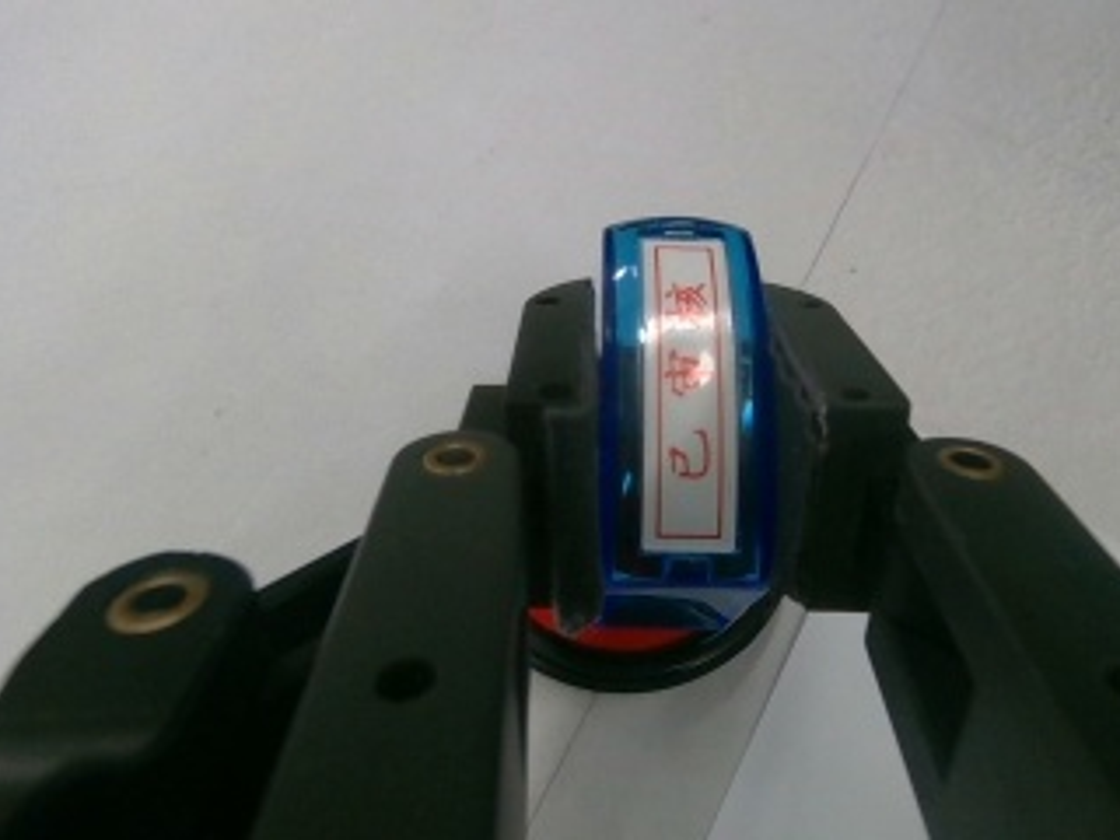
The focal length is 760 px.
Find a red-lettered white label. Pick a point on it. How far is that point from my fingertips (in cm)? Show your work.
Where the fingertips would meet: pixel (652, 387), depth ≈ 10.8 cm
Red-lettered white label: pixel (687, 502), depth ≈ 9.8 cm
Forward = object depth - fingertip depth = 9.8 - 10.8 = -1.0 cm
Right of the fingertips ≈ 0.4 cm
Down from the fingertips ≈ 1.5 cm
Straight-line distance = √(forward² + right² + down²) = √((-1.0)² + 0.4² + 1.5²) = 1.8 cm
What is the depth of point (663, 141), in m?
0.20
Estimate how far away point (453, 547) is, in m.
0.07
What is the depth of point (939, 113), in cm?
21.4
